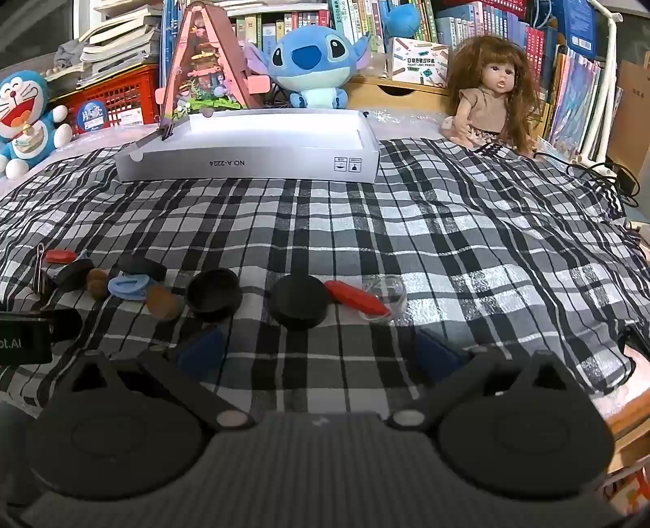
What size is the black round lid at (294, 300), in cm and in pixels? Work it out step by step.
True size ≈ 3.3 cm
Edge pixels: (270, 293), (327, 310)
Size in the image = √((327 − 270)² + (310 − 293)²) = 59 px
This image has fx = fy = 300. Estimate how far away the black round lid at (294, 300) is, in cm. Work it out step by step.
Distance = focal length × true size ÷ size in the image = 300 × 3.3 ÷ 59 = 16.8 cm
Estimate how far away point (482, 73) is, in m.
0.402
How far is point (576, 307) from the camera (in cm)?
16.4
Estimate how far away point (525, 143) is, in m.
0.433
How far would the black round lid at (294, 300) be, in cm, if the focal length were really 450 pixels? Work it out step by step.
Distance = focal length × true size ÷ size in the image = 450 × 3.3 ÷ 59 = 25.2 cm
